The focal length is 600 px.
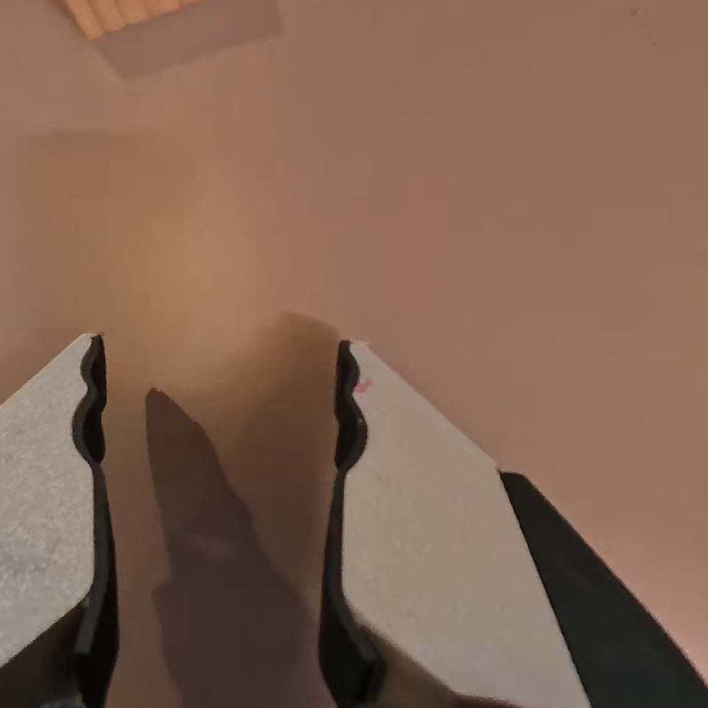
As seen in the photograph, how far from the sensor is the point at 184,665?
5.86 inches

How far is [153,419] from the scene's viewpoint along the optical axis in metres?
0.163

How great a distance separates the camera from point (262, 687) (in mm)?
149

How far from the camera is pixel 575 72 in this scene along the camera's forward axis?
185 mm

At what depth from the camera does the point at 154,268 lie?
0.173 metres

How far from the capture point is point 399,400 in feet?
0.371

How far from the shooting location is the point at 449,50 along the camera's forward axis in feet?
0.614
